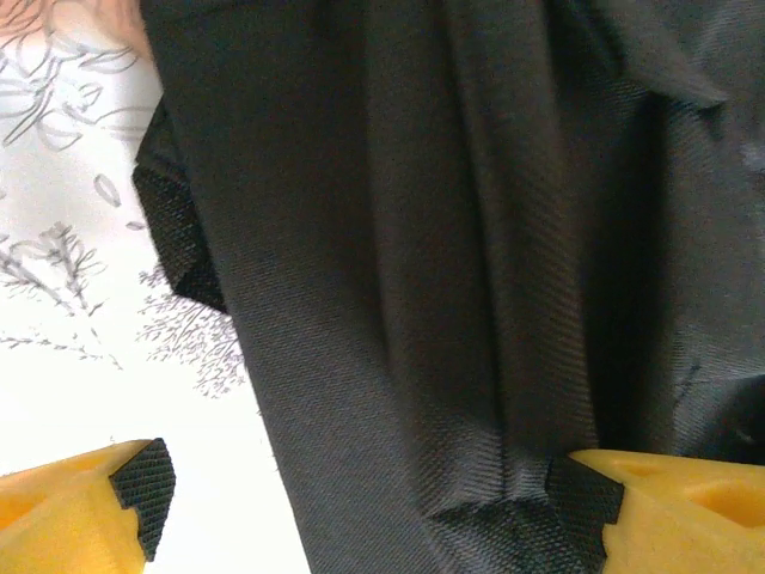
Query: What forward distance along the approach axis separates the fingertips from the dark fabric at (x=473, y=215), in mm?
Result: 21 millimetres
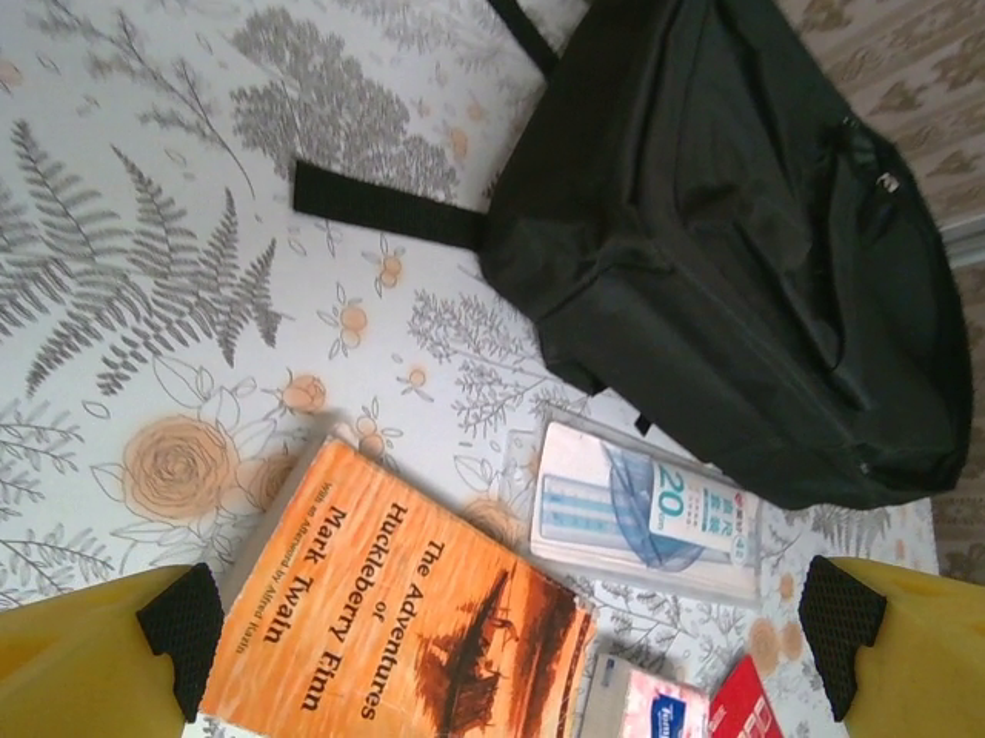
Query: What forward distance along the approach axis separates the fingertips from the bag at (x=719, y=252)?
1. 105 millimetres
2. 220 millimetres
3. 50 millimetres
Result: 2.
